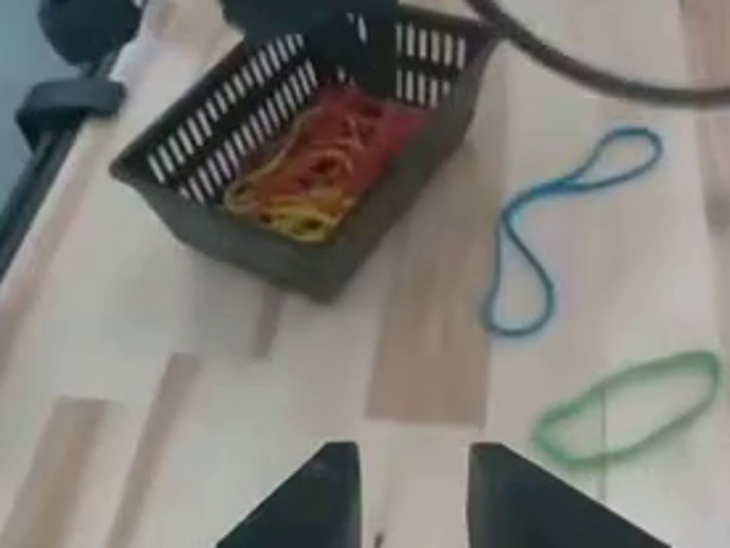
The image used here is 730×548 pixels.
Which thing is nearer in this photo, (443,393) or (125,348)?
(443,393)

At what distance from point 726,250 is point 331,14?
0.194m

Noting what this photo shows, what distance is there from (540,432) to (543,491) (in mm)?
235

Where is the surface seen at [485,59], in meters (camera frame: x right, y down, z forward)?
(0.052, -0.094, 0.385)

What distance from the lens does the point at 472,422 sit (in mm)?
322

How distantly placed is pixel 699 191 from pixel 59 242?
29.8 cm

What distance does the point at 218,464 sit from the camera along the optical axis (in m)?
0.321

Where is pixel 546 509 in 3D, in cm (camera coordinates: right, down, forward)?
(1.8, 2.3, 8.3)

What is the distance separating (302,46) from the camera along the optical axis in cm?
43.8

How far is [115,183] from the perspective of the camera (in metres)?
0.436

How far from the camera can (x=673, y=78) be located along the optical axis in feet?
1.445

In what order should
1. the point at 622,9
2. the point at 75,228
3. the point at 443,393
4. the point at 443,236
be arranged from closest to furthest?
the point at 443,393
the point at 443,236
the point at 75,228
the point at 622,9

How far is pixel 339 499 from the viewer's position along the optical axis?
0.085m

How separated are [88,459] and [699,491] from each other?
0.226 m

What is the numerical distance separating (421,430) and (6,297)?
0.677 ft

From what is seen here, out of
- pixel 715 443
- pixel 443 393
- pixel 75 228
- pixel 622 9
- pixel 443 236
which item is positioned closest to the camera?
pixel 715 443

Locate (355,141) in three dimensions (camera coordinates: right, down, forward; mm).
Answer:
(-5, -64, 422)

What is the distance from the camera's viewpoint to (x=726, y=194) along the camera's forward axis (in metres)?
0.384

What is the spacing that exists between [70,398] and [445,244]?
0.570ft

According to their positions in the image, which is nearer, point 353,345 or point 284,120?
point 353,345

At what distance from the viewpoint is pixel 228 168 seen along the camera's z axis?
414 mm

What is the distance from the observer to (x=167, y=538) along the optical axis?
0.995 ft

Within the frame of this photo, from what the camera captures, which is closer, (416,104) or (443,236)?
(443,236)
